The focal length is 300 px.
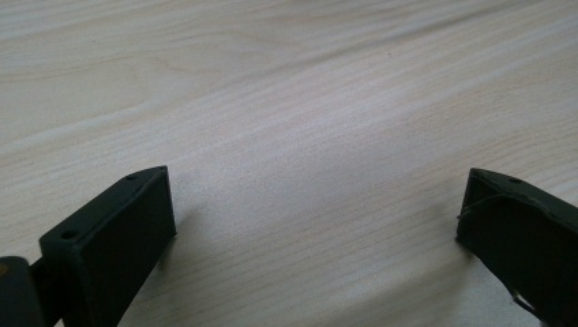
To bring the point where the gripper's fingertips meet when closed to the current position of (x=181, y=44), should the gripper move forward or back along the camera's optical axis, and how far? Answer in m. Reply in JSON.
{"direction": "forward", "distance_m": 0.024}

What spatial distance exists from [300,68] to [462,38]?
7.8 centimetres

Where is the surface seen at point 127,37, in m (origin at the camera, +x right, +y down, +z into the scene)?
(-0.077, -0.060, 0.140)

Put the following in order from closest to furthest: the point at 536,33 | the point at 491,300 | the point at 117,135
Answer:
the point at 491,300 < the point at 117,135 < the point at 536,33

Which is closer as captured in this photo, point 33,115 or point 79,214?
point 79,214

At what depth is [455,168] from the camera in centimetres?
10.9

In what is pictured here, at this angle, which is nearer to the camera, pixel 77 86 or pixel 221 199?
pixel 221 199

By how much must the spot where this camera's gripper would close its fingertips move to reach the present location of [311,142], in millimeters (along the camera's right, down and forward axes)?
(-1, -16, 1)

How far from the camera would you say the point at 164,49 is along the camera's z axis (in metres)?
0.136

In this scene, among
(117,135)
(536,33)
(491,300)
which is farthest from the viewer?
(536,33)

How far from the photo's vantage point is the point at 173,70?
131 millimetres

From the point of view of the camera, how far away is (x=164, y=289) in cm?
9.3

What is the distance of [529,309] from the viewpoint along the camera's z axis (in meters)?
0.089

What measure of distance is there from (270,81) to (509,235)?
0.324 feet

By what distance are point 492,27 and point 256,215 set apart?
0.142 meters

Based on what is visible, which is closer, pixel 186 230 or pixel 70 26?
pixel 186 230

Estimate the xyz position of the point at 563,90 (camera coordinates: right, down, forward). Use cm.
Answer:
(11.6, -3.1, 12.4)

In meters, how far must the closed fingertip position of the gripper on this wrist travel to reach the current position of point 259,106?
0.039

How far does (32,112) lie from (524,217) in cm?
17.1

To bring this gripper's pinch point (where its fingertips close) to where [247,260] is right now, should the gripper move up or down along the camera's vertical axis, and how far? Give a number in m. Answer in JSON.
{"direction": "down", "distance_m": 0.024}

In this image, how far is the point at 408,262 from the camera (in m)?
0.096

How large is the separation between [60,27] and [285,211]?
0.472 ft

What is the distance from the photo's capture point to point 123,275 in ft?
0.220

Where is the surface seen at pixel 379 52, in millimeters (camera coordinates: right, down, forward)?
(41, -51, 134)

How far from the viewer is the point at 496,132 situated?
0.379ft

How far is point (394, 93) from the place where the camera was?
0.124 meters

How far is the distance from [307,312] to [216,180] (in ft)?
0.178
